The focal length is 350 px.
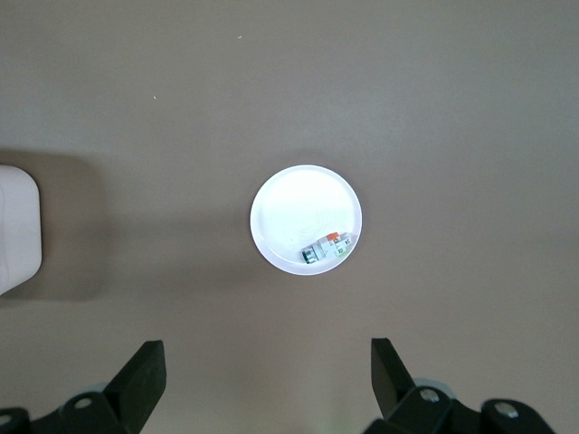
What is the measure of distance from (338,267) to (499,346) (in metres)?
0.336

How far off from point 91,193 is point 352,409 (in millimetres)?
605

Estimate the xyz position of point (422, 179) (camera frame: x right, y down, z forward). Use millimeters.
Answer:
(219, -66, 588)

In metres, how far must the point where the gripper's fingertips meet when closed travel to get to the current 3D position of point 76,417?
0.083

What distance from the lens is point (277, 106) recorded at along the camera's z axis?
1.865 feet

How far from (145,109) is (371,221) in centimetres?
41.8

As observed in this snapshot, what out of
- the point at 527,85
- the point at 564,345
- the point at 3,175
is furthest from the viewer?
the point at 564,345

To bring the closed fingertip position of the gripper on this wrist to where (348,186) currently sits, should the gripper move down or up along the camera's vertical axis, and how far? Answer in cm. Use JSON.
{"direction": "up", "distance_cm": 11.2}

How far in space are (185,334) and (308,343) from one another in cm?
22.3

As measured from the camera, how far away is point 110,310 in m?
0.617

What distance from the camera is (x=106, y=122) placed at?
56.9cm

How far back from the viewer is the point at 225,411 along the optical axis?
2.128ft

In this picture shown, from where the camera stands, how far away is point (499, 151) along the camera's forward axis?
0.582 metres

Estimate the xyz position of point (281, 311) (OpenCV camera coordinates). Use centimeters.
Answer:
(-1.7, 16.5, 62.0)

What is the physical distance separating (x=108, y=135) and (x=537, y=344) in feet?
2.759

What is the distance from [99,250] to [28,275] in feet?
0.372

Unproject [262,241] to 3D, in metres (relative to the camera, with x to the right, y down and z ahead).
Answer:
(-0.048, 0.040, 0.591)

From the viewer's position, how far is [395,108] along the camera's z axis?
57.0 centimetres

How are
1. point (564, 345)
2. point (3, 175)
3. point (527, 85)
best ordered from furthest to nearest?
point (564, 345) > point (527, 85) > point (3, 175)

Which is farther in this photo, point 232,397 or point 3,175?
point 232,397

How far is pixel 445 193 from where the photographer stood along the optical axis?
1.941 ft

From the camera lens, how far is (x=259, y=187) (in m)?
0.588

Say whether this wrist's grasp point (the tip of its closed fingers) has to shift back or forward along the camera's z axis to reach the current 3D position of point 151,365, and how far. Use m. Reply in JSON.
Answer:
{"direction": "back", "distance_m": 0.029}

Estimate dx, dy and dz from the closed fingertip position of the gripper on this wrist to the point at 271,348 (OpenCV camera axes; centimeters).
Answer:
(-2.5, 17.5, 46.7)

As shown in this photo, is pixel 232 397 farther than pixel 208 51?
Yes

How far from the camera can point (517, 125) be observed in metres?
0.576

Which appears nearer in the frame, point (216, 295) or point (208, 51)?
point (208, 51)
